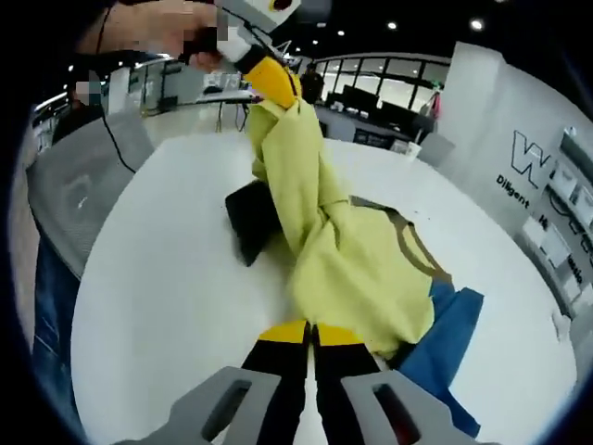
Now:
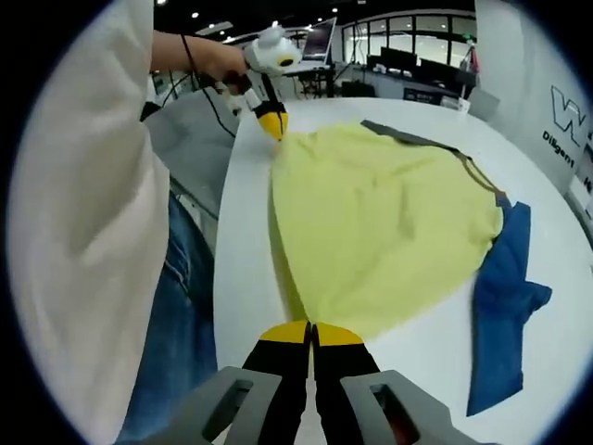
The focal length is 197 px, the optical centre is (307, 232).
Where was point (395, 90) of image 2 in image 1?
[347, 129]
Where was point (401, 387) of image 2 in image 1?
on the gripper
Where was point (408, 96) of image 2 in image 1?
[358, 137]
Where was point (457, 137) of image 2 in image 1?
[393, 189]
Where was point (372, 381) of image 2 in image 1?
on the gripper
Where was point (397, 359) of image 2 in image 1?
out of view
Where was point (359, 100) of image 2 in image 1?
hidden
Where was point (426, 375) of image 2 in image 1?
out of view
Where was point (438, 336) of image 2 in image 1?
out of view
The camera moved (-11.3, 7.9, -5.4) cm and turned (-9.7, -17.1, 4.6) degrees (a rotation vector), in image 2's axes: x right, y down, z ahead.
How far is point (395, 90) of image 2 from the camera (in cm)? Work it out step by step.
Match in image 1: (347, 129)
Lens distortion: too large to triangulate
Estimated depth: about 164.5 cm
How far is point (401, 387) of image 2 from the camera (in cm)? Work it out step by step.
Match in image 1: it moves with the camera, so can't triangulate
Estimated depth: about 4.5 cm
